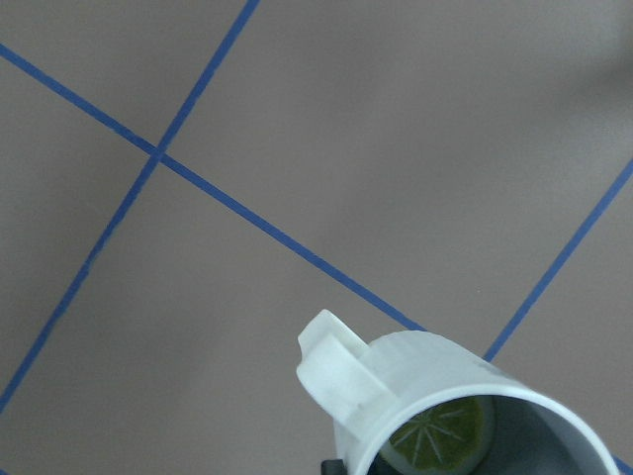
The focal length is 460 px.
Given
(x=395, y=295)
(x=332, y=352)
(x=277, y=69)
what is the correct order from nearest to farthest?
1. (x=332, y=352)
2. (x=277, y=69)
3. (x=395, y=295)

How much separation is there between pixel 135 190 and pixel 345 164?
0.691 ft

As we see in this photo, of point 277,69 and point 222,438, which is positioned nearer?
point 277,69

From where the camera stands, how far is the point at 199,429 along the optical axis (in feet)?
1.62

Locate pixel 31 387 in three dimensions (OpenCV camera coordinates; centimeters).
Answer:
(-30.4, 15.7, 48.8)

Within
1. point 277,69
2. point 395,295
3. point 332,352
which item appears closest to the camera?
point 332,352

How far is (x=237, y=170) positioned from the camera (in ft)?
1.49

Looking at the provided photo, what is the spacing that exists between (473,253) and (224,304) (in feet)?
0.85

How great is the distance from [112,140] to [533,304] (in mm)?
454

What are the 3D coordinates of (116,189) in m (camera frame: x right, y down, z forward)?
(-0.200, -0.050, 0.457)

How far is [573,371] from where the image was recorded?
0.48 meters

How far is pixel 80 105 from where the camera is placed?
445mm

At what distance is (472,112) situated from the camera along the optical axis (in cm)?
44.5

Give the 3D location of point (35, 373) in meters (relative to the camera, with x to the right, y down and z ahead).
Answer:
(-0.299, 0.141, 0.486)

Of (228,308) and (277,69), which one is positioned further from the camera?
(228,308)

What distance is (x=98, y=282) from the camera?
47.1 centimetres

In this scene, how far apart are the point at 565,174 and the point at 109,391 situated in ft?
1.70

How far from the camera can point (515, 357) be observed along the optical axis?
480 millimetres

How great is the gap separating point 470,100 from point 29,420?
566 millimetres

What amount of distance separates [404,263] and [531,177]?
0.15m

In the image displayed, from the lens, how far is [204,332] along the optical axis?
479mm

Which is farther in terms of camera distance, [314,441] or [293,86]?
[314,441]

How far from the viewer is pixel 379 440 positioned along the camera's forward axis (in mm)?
134
